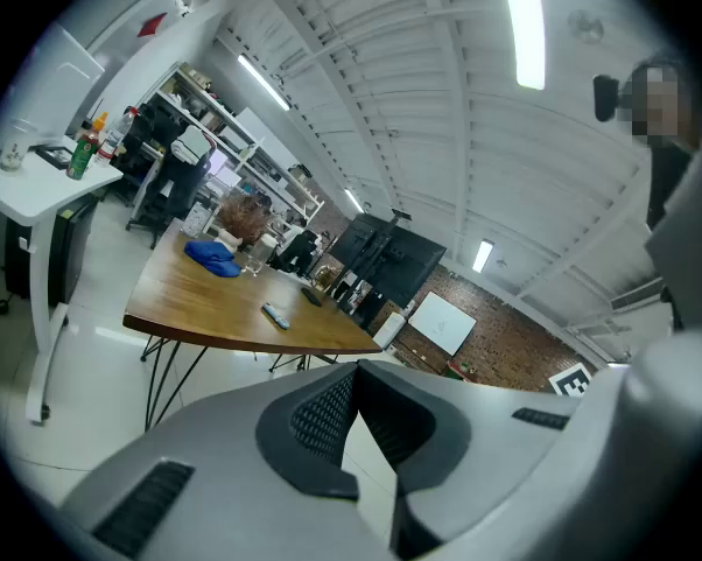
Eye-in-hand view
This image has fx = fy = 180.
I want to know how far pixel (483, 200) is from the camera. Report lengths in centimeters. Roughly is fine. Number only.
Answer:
199
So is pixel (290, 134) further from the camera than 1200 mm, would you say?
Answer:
yes
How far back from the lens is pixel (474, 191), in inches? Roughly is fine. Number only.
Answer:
79
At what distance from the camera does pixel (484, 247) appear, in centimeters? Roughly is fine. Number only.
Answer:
224
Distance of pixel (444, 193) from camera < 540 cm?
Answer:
yes
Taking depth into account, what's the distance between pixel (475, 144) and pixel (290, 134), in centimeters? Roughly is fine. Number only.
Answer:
338
